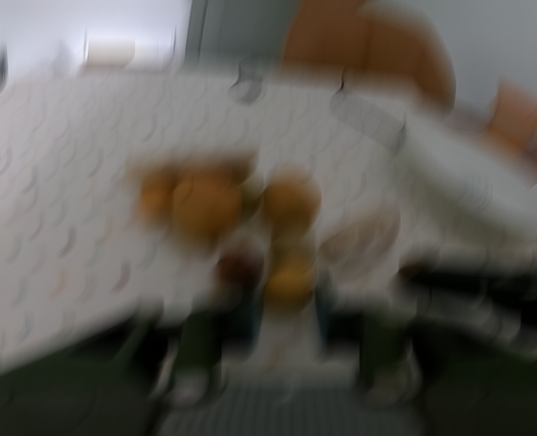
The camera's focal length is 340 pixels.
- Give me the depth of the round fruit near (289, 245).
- I'd estimate 18.4cm.
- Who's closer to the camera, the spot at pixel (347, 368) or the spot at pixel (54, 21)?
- The closer one is the spot at pixel (347, 368).
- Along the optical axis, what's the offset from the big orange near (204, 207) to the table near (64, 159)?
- Roughly 5.5cm farther from the camera.
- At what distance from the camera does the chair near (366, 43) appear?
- It's 72.2cm away.
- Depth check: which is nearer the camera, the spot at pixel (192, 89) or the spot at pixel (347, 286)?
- Should be the spot at pixel (347, 286).
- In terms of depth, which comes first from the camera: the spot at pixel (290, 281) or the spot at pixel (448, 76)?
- It's the spot at pixel (290, 281).
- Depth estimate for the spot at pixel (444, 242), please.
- It's 24.5cm away.
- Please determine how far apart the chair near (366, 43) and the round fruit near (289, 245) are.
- My estimate is 72.9cm.
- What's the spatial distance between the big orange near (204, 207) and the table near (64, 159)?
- 14.8cm
